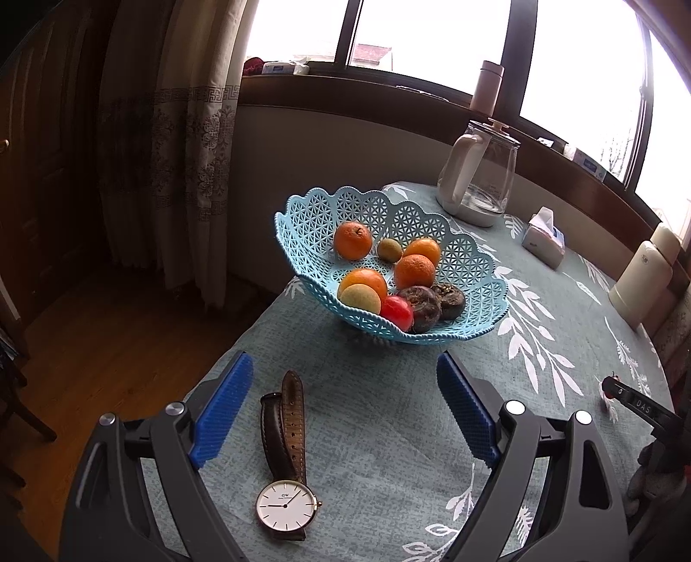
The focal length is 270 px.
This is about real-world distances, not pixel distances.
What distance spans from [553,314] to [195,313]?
1.232 meters

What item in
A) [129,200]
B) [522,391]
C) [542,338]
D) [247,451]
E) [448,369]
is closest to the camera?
[448,369]

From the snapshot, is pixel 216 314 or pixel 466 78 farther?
pixel 216 314

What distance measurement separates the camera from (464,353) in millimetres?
218

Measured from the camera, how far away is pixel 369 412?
0.158 metres

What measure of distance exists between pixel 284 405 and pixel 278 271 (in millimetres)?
931

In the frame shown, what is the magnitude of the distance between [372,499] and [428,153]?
725mm

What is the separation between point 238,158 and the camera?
82.8 cm

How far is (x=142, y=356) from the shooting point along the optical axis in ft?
2.718

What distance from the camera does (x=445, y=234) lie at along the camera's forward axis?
0.297 metres

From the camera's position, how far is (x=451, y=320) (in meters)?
0.224

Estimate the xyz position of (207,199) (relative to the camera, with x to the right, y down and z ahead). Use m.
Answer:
(-0.457, -0.283, 0.780)

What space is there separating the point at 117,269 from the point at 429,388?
166.0 centimetres

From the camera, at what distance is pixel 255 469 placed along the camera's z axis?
0.117 metres

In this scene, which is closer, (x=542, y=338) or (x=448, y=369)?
(x=448, y=369)

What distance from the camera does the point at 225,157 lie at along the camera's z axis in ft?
2.434

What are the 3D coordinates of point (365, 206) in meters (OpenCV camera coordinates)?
(0.027, -0.092, 0.308)
